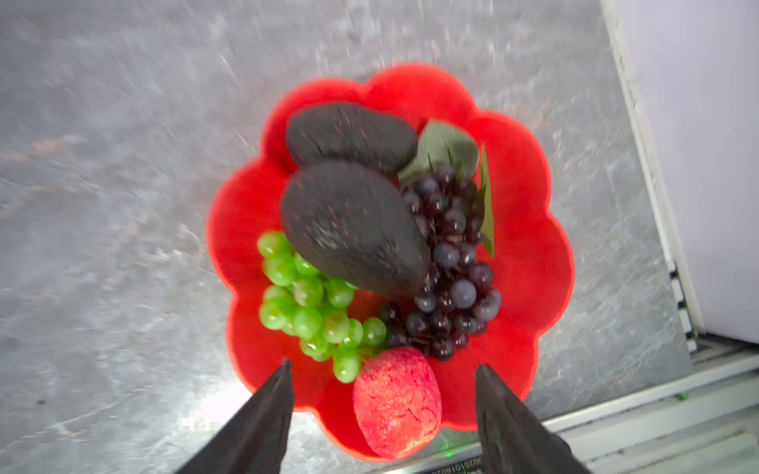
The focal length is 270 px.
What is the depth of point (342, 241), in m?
0.13
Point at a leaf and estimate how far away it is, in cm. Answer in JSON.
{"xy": [488, 215], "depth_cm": 18.2}
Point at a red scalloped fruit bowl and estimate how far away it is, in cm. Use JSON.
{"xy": [533, 246], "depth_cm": 20.6}
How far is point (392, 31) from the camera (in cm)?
25.3
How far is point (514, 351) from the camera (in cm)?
19.2
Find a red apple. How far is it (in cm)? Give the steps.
Position in the image: (397, 402)
Opposite edges: (355, 417), (439, 389)
Span in pixels = √((439 − 355)² + (417 − 389)²) = 89 px
Physical span ≈ 5.1 cm
Depth = focal length × physical span ÷ span in pixels = 270 × 5.1 ÷ 89 = 15.5 cm
